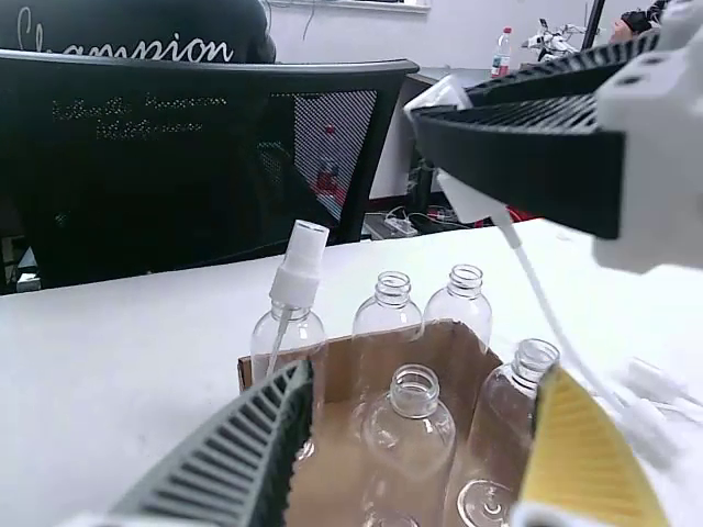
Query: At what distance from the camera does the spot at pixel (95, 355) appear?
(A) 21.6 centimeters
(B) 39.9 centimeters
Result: B
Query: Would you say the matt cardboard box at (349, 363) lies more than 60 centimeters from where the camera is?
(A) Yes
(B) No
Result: B
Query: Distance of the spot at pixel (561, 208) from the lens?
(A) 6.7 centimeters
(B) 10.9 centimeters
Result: B
